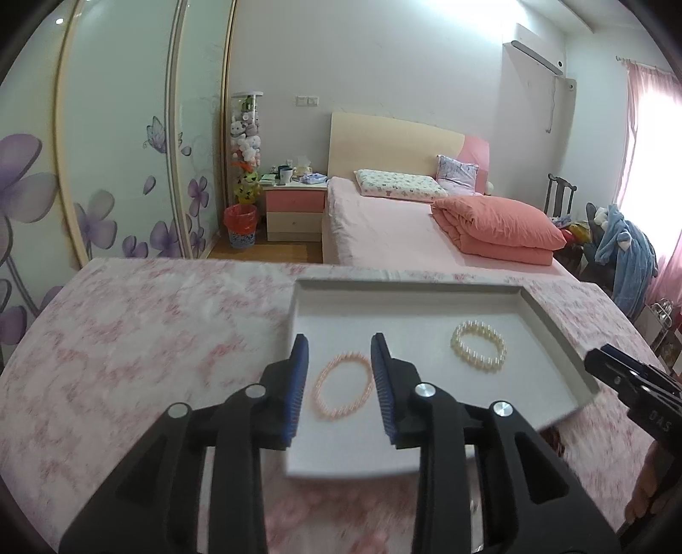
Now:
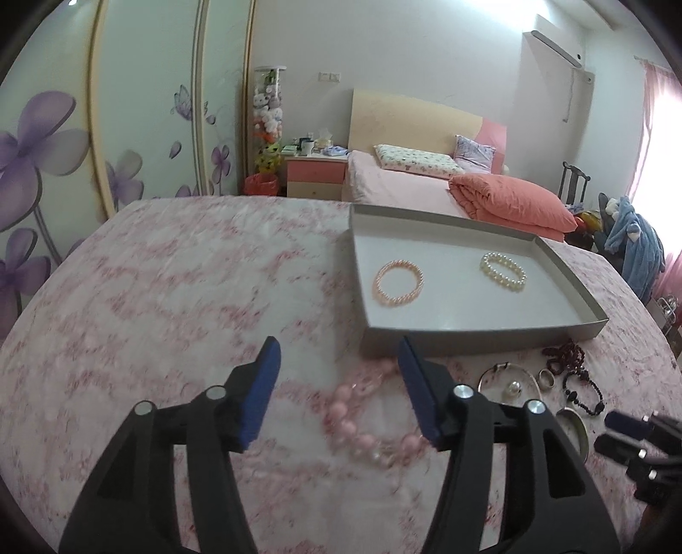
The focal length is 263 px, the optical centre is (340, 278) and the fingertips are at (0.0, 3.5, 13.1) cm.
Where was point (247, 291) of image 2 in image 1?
[181, 396]
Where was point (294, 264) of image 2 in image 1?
[230, 361]
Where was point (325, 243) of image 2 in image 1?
[267, 330]
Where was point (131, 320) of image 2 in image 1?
[82, 416]
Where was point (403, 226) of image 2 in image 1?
[358, 299]
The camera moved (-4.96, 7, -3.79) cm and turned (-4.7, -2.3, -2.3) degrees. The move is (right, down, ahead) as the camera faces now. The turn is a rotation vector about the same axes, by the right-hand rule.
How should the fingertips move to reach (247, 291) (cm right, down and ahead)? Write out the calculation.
In image 1: (181, 396)
Lens distortion: too large to triangulate
Estimated depth: about 23.1 cm
Right of the camera: about -8.5 cm
Down from the camera: about 1.2 cm
From the fingertips = (right, down, depth) - fingertips = (-8.5, 1.2, 23.1) - (0.0, 3.5, 13.1) = (-8.5, -2.3, 10.0) cm
Between the fingers? no
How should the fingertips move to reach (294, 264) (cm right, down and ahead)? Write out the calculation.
In image 1: (230, 361)
Lens distortion: too large to triangulate
Estimated depth: about 26.9 cm
Right of the camera = (x - centre x) * depth / focal length = (294 - 340) * 26.9 / 263 = -4.7 cm
Down from the camera = (y - centre y) * depth / focal length = (264 - 278) * 26.9 / 263 = -1.4 cm
From the fingertips = (right, down, depth) - fingertips = (-4.7, -1.4, 26.9) - (0.0, 3.5, 13.1) = (-4.7, -4.9, 13.8) cm
Between the fingers? no
